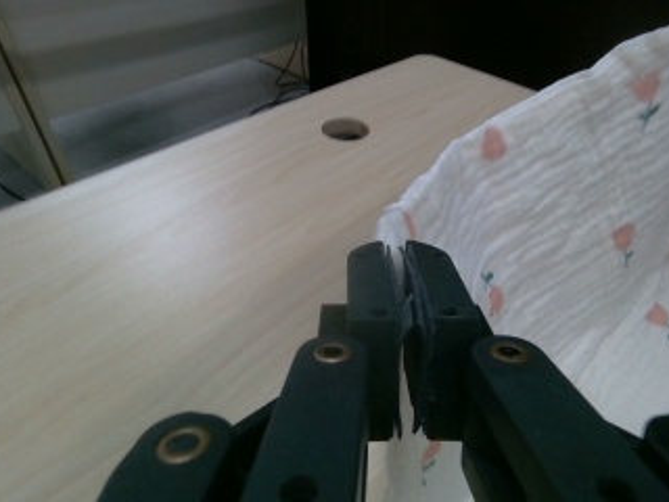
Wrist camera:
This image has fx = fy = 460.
The z-distance from the camera to the spot at x=239, y=93 is 194 centimetres.
The z-distance from the camera to the spot at x=116, y=120 is 172 centimetres.
The spot at x=277, y=76 has a depth from the camera of 209 centimetres.
Between the spot at x=368, y=185 and the spot at x=162, y=373, the one lying at greater depth is the spot at x=368, y=185.
The spot at x=565, y=109 has a depth from the camera of 19 centimetres.
The camera is separated from the spot at x=550, y=109 by 19 centimetres.
Straight-line distance, the spot at x=368, y=185 to the spot at x=116, y=120: 163 centimetres.
